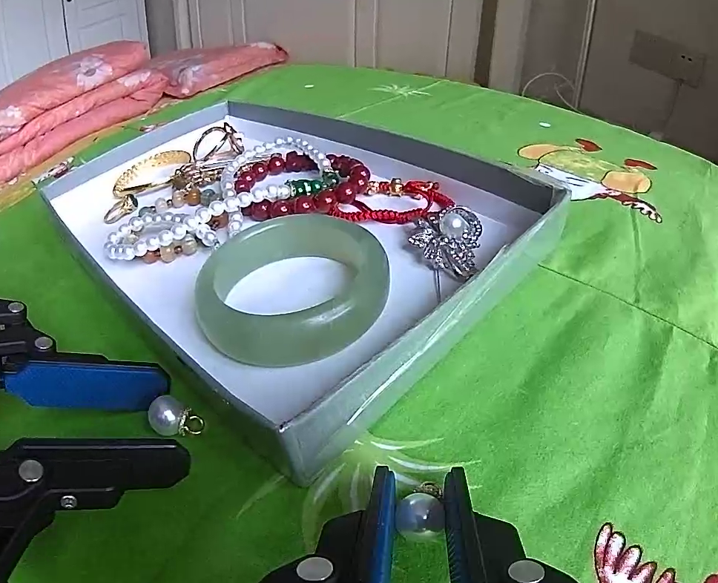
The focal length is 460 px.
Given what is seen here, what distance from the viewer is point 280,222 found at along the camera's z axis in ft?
0.661

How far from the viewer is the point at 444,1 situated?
1.038 m

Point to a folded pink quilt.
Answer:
[57, 103]

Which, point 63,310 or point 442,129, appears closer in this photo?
point 63,310

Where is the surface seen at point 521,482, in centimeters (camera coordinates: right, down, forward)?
(4.8, 5.6, 12.1)

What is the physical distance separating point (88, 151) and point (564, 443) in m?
0.515

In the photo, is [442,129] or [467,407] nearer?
[467,407]

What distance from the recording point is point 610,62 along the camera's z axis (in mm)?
878

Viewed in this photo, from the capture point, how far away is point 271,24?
1437mm

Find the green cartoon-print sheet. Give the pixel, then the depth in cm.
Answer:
(672, 342), 16.0 cm

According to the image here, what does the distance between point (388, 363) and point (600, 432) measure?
7.6 centimetres

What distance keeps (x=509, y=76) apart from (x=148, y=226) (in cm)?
107.4

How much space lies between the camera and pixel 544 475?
0.399ft

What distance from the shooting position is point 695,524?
10.0 centimetres

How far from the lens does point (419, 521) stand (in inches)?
4.18

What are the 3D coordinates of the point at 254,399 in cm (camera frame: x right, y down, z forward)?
(-3.6, 3.6, 15.1)

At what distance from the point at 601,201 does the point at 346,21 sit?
4.226 ft

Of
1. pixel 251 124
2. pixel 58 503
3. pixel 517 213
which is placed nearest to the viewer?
pixel 58 503

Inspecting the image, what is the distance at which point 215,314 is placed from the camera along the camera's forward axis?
0.161 m
